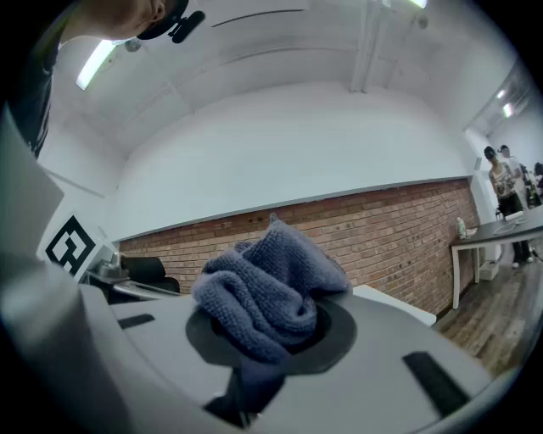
Prompt: So how far away from us is the surface at (x=344, y=170) in this picture, in centimetres? Reply in plain English.
Response: From the lens, the surface at (x=344, y=170) is about 85.8 cm away.

Prompt: I want the depth gap: how far behind the cloth near (x=267, y=293) is the surface at (x=179, y=122), in centimetres? Reply in plain English.
Response: Behind the cloth near (x=267, y=293), at a greater camera distance, sits the surface at (x=179, y=122), by 135.6 cm.

Prompt: Distance between the surface at (x=179, y=122) and the cloth near (x=267, y=293) please
Report lengths in centimetres. Reply in plain English.
Response: A straight line from the surface at (x=179, y=122) to the cloth near (x=267, y=293) would be 248.0 cm long.

Prompt: Depth to the surface at (x=261, y=302), please. Report lengths in centimetres. Reply in plain English.
Response: The distance from the camera to the surface at (x=261, y=302) is 6.5 cm.

Prompt: When you look at this picture and think about how far things are from the camera, which would you say is nearer, the surface at (x=177, y=279) or the surface at (x=199, y=308)? Reply in plain English.
Response: Of the surface at (x=177, y=279) and the surface at (x=199, y=308), the camera is closer to the surface at (x=199, y=308).

